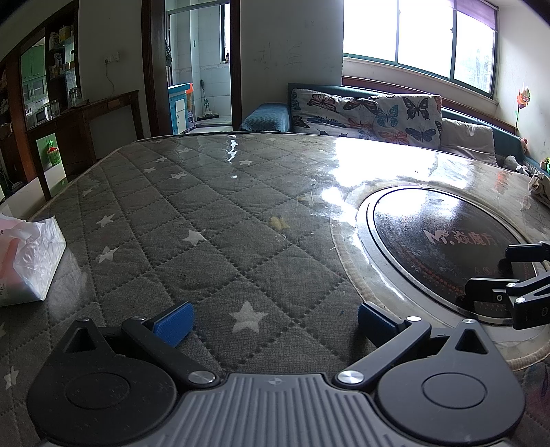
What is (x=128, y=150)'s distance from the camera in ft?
1.587

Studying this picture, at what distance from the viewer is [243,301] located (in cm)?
17.5

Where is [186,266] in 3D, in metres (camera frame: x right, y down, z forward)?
(-0.075, 0.020, 0.202)

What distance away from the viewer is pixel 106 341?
0.223 feet

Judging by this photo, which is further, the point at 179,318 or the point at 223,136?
the point at 223,136

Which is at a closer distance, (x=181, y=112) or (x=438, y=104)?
(x=438, y=104)

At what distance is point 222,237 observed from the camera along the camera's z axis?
23.2cm

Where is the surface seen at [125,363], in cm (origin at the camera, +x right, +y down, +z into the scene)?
(-4.4, 3.6, 5.9)

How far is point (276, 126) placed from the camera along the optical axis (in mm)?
1186

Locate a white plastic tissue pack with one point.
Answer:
(31, 261)

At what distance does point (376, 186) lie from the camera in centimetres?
32.3

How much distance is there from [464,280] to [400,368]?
7.39 inches

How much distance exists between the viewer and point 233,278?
19.2 centimetres

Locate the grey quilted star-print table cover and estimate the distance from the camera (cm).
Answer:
[206, 224], 25.0 cm

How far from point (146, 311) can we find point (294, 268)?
0.118 m

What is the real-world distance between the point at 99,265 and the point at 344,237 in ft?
0.769

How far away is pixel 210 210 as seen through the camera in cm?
27.0

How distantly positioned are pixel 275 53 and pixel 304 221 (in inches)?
77.01

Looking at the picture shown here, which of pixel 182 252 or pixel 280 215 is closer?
pixel 182 252

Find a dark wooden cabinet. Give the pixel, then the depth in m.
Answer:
(86,120), 1.260 m
